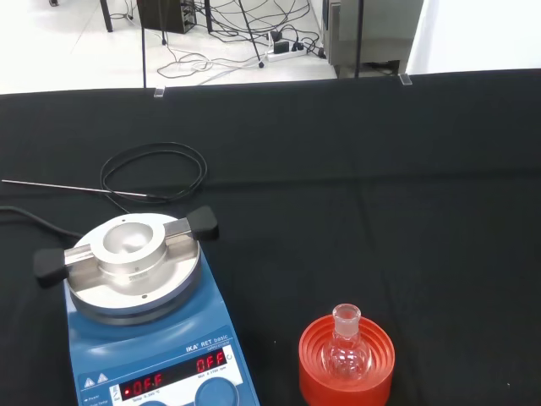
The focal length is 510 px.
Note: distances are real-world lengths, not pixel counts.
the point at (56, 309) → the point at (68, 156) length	13.0 inches
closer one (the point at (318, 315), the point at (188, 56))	the point at (318, 315)
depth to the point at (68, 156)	34.2 inches
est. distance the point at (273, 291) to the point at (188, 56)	101.5 inches
